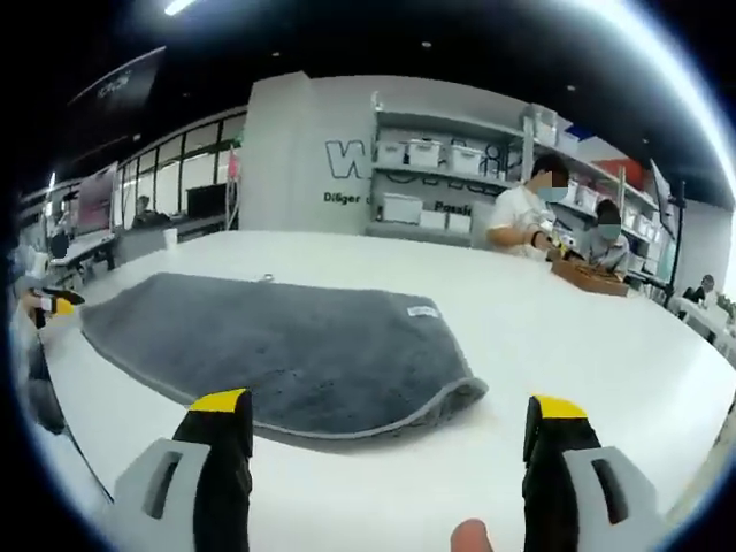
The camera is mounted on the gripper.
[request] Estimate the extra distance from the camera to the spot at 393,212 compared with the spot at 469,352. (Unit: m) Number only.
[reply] 2.02
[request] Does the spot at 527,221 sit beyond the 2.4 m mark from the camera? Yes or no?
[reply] No
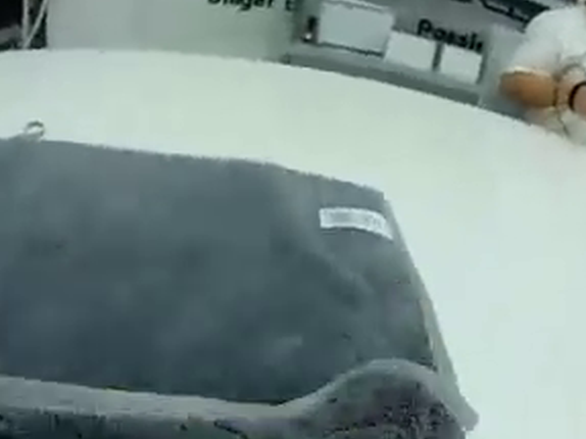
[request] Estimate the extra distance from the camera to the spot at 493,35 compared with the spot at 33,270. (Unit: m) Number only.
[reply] 1.08
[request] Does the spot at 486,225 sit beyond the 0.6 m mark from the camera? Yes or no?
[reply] No
